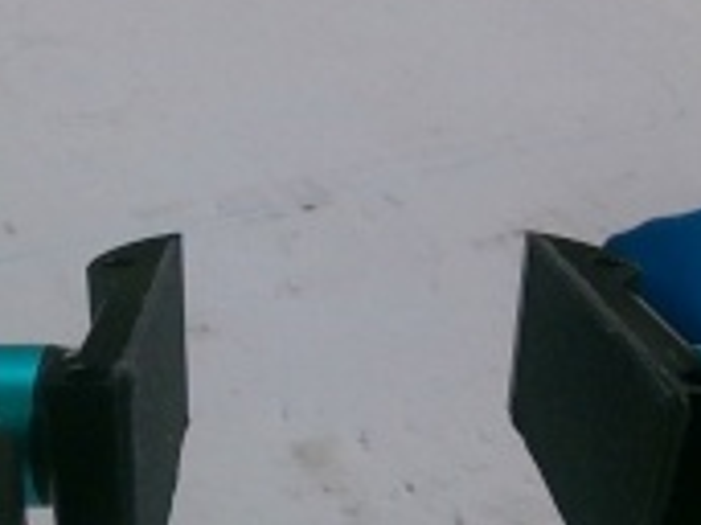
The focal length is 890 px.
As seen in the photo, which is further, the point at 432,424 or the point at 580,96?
the point at 580,96

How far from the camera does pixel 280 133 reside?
0.324 m

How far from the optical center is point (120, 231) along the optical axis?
26.1 cm

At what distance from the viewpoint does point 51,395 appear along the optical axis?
7.6cm

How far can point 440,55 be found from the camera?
408 mm

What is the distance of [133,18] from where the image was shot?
363 millimetres

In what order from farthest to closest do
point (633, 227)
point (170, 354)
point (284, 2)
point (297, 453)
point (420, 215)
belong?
point (284, 2), point (633, 227), point (420, 215), point (297, 453), point (170, 354)

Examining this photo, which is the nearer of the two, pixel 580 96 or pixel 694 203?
pixel 694 203

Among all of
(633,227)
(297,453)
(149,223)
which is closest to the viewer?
(297,453)

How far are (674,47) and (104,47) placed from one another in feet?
0.997

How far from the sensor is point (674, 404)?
0.077 metres

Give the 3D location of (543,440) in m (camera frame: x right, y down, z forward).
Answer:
(0.023, 0.021, 0.108)

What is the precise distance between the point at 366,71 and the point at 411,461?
0.662ft

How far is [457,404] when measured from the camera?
24.4cm

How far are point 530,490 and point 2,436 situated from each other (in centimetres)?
17.9

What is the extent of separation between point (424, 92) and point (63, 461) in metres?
0.317

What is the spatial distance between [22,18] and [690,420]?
0.325m

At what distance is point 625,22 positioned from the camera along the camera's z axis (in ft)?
1.632

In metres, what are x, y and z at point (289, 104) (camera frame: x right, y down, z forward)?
(-0.024, -0.060, 0.341)

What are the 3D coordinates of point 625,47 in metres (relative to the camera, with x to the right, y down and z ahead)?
(0.138, -0.109, 0.470)

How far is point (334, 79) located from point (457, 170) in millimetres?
67

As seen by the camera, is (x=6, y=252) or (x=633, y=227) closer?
(x=6, y=252)

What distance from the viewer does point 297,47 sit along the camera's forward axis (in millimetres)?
378
